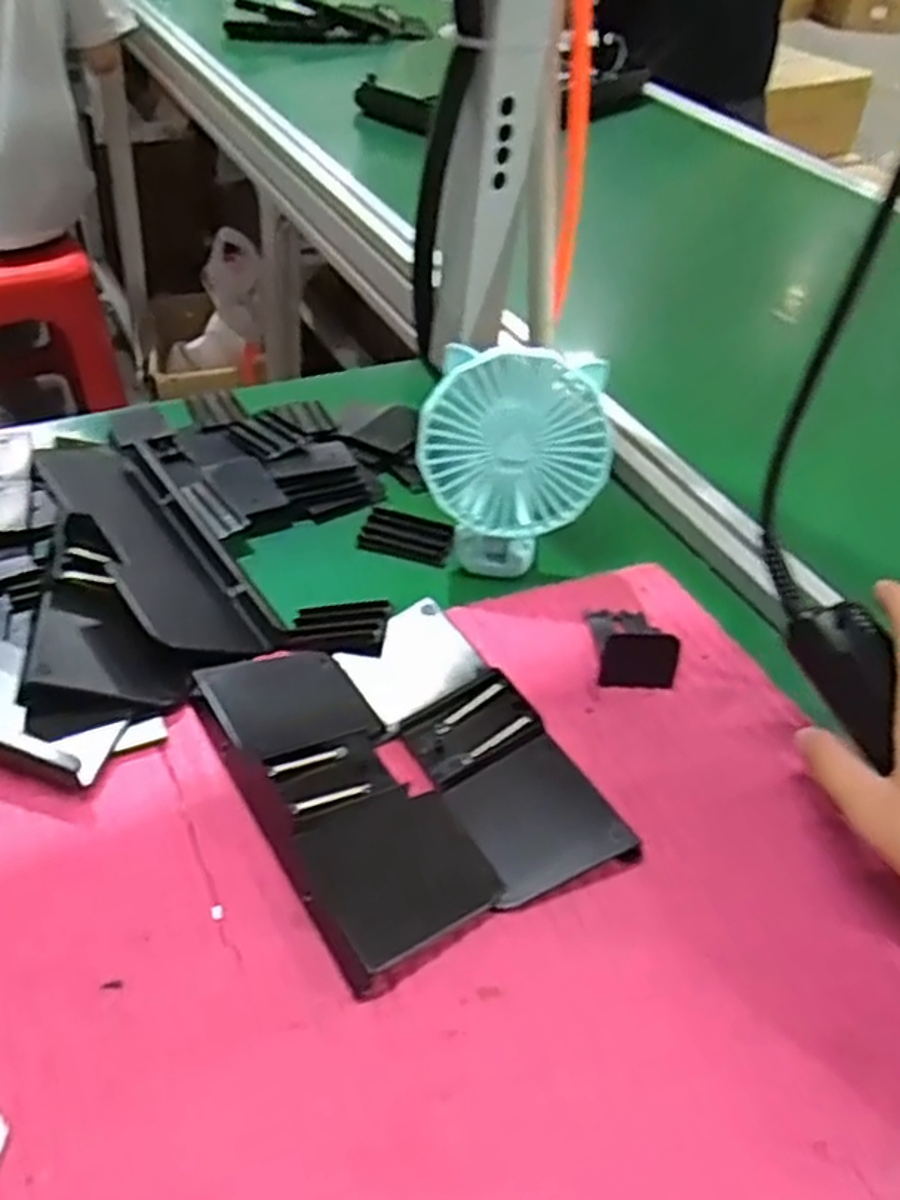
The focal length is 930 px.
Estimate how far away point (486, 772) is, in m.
0.426
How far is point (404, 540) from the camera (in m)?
0.564
